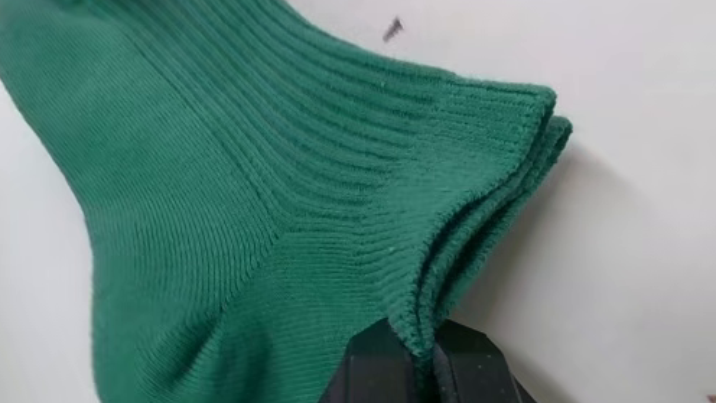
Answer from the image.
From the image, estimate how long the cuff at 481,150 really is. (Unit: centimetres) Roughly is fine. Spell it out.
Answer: four centimetres
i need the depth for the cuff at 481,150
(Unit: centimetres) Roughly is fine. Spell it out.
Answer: nine centimetres
